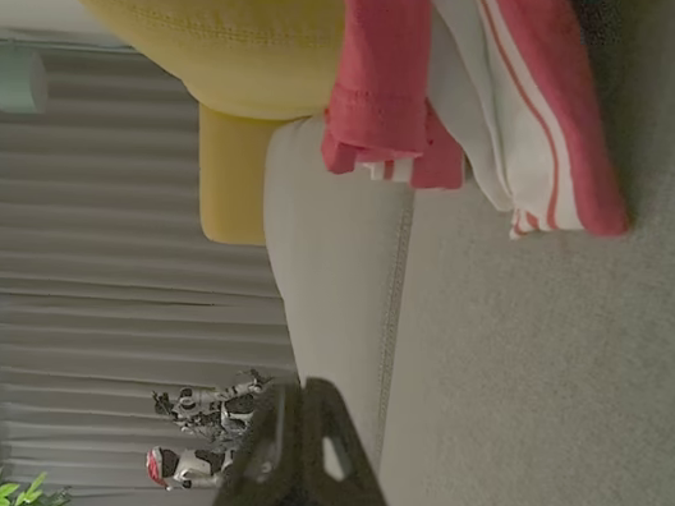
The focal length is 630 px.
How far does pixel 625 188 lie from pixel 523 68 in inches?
1.88

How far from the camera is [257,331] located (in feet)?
13.12

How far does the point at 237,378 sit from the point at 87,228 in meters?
1.30

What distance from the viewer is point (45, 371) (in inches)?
152.17

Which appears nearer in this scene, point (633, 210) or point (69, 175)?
point (633, 210)

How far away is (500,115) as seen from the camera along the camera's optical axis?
237 millimetres

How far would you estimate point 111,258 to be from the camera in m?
3.81

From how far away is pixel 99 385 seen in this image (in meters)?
3.92

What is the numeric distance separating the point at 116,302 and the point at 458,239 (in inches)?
150.13

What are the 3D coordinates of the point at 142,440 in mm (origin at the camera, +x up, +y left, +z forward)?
(-1238, 1297, 3998)

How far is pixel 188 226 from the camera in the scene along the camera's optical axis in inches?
151.36

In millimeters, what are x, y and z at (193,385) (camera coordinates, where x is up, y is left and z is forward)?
(-856, 936, 3983)

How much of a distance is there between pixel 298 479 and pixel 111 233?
394.4cm

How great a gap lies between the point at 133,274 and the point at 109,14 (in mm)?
3450

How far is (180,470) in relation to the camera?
149.07 inches

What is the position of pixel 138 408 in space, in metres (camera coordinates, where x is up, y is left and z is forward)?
(-1.010, 1.302, 3.964)

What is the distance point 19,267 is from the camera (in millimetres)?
3743

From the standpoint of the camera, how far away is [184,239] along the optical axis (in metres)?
3.85

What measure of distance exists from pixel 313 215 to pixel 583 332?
2.923 ft

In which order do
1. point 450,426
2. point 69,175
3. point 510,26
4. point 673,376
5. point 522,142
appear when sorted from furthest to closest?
point 69,175, point 450,426, point 522,142, point 510,26, point 673,376

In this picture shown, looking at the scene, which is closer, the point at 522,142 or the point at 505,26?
the point at 505,26

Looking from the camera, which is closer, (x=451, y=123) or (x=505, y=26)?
(x=505, y=26)

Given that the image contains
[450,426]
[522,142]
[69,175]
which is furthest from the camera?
[69,175]
